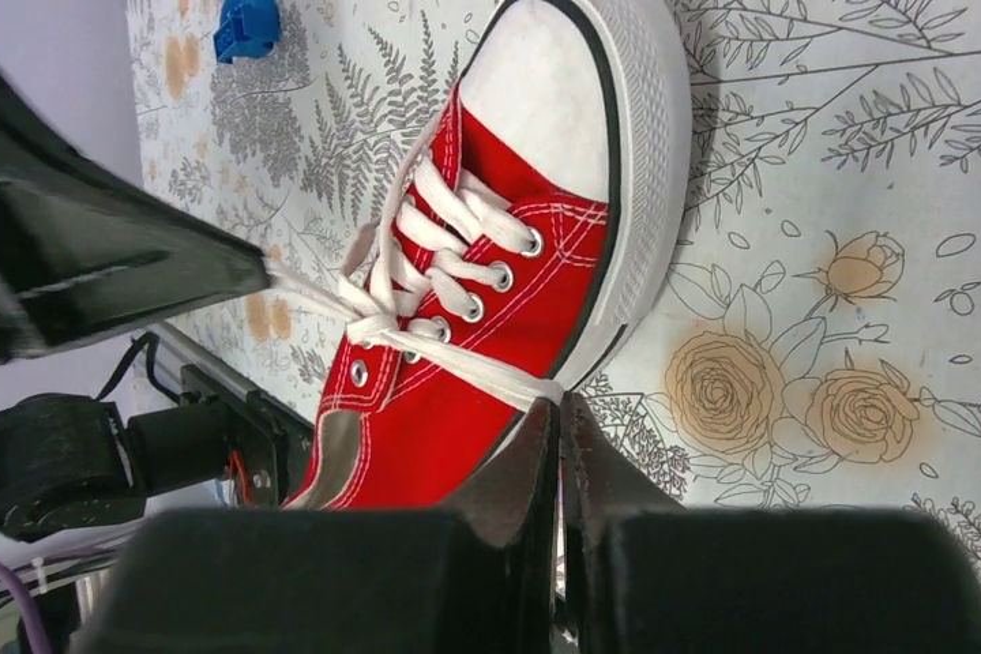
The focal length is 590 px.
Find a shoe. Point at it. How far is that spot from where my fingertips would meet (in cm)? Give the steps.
Where the fingertips would meet: at (562, 406), depth ≈ 14.9 cm
Shoe: at (525, 230), depth ≈ 17.8 cm
Ahead = object depth − fingertip depth = 17.8 − 14.9 = 2.9 cm
Right of the fingertips ≈ -1.1 cm
Down from the fingertips ≈ -4.9 cm
Straight-line distance = √(ahead² + right² + down²) = √(2.9² + (-1.1)² + (-4.9)²) = 5.8 cm
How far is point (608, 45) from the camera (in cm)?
15.3
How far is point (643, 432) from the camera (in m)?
0.21
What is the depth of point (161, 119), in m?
0.50
